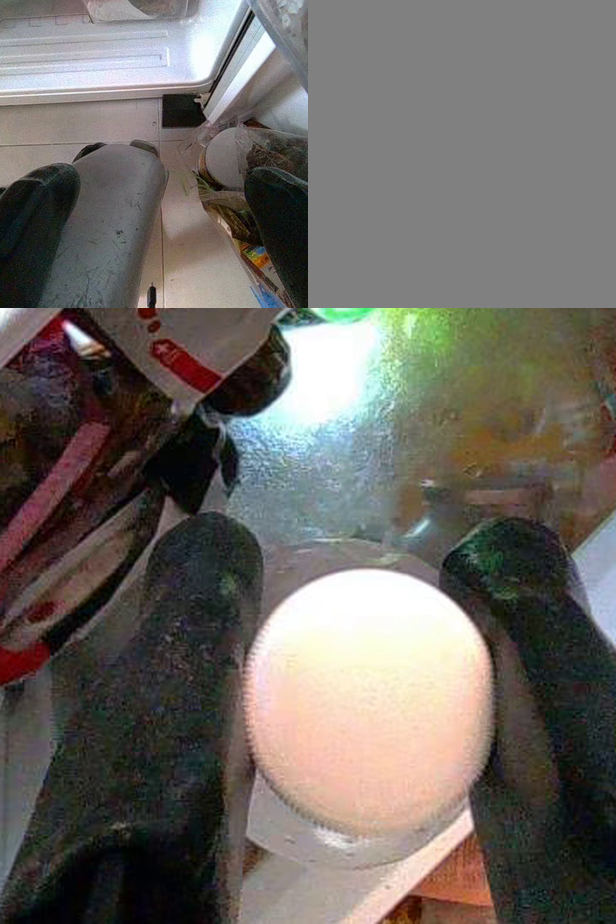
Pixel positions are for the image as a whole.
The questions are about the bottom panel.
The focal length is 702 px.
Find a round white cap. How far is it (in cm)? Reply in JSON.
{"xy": [368, 696], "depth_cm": 7.5}
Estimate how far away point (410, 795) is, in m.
0.074
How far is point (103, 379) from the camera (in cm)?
34.8
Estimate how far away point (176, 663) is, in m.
0.068
